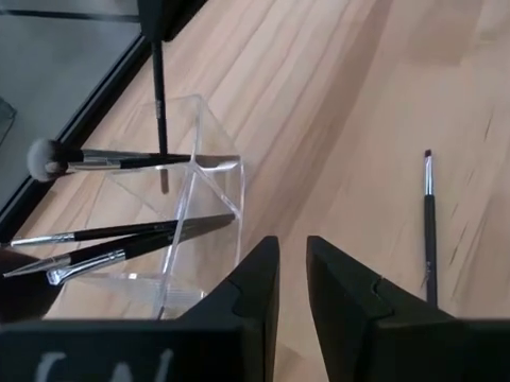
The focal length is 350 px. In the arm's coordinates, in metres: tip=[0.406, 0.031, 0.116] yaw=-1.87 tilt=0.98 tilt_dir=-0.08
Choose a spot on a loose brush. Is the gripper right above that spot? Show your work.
Loose brush: at (429, 227)
Spot straight below the gripper: (342, 334)
Offset right in the picture ≈ 0.063 m
Offset up in the picture ≈ 0.057 m
Picture right, in the arm's axes = (cos(yaw), sin(yaw)) = (cos(-1.87), sin(-1.87)) = (-0.295, -0.956)
Picture up, in the arm's axes = (-sin(yaw), cos(yaw)) = (0.956, -0.295)
Move = offset right · picture right + offset up · picture up = 0.063 · (-0.295, -0.956) + 0.057 · (0.956, -0.295) = (0.036, -0.077) m
New position = tip + move = (0.406, 0.031) + (0.036, -0.077) = (0.442, -0.046) m
Distance to move = √(0.036² + (-0.077)²) = 0.085 m
Lined up (within 0.02 m)? 0.085 ≥ 0.02, so no
